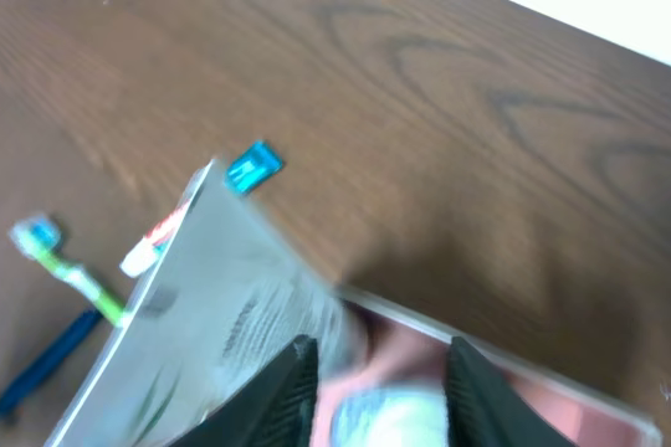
1. Hit the toothbrush at (35,234) from its left side, as seen in the image: would it move toward the picture's middle?
yes
2. Would turning the camera right swing it toward or away from the toothpaste at (142,256)?
away from
3. After swapping the positions of the toothpaste at (142,256) and the toothbrush at (35,234) in an editor, which side of the toothpaste at (142,256) is the toothbrush at (35,234) on, right or left?
right
